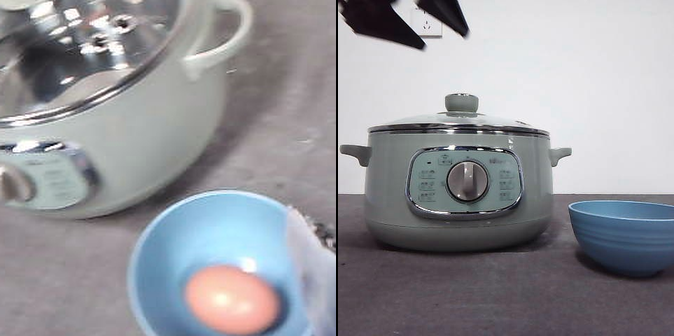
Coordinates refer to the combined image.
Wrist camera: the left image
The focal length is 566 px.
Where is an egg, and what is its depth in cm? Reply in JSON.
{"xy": [234, 297], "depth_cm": 35.4}
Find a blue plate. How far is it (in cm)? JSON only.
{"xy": [159, 327], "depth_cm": 35.1}
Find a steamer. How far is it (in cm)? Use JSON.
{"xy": [120, 140], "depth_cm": 38.7}
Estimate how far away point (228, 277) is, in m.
0.362
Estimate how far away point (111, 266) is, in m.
0.435
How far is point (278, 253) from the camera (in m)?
0.381
